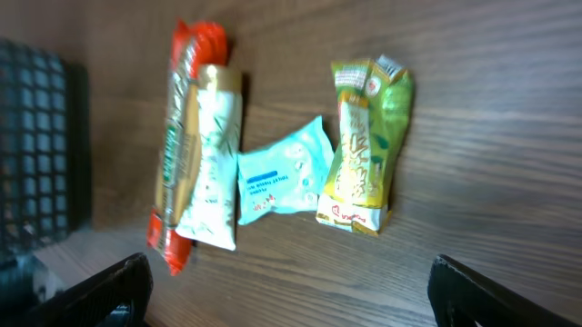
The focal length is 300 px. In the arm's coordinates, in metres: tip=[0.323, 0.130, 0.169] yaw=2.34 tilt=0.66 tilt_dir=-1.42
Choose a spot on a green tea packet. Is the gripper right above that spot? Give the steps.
Green tea packet: at (375, 84)
Spot straight below the gripper: (404, 192)
Error right in the picture ≈ -0.018 m
Error up in the picture ≈ 0.085 m
Picture right, in the arm's axes = (cos(yaw), sin(yaw)) = (cos(2.34), sin(2.34)) = (-0.696, 0.718)
Picture up, in the arm's axes = (-sin(yaw), cos(yaw)) = (-0.718, -0.696)
Move = error right × picture right + error up × picture up = -0.018 × (-0.696, 0.718) + 0.085 × (-0.718, -0.696) = (-0.049, -0.072) m
Goal = tip + move = (0.323, 0.130) + (-0.049, -0.072) = (0.274, 0.058) m
Distance to move = √((-0.049)² + (-0.072)²) = 0.087 m
Lined up (within 0.02 m)? 0.087 ≥ 0.02, so no
